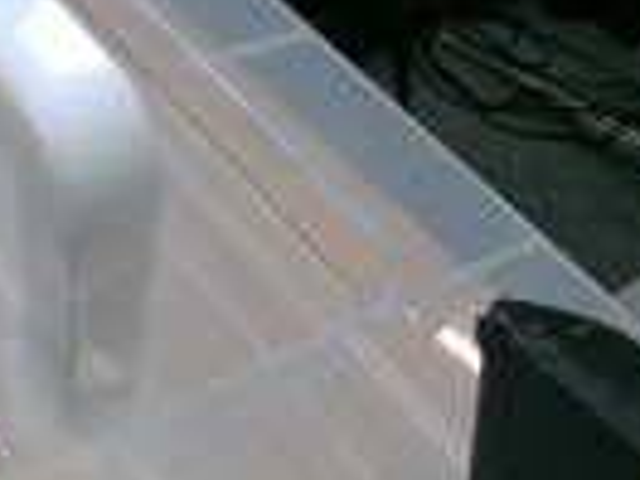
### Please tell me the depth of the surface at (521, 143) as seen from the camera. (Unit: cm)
Around 179.5 cm

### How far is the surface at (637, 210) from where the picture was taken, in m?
Around 1.762 m

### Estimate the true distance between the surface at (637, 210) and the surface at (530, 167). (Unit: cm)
Around 17.3 cm

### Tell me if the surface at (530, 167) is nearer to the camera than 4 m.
Yes

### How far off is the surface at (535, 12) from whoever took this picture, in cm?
Around 213.3 cm

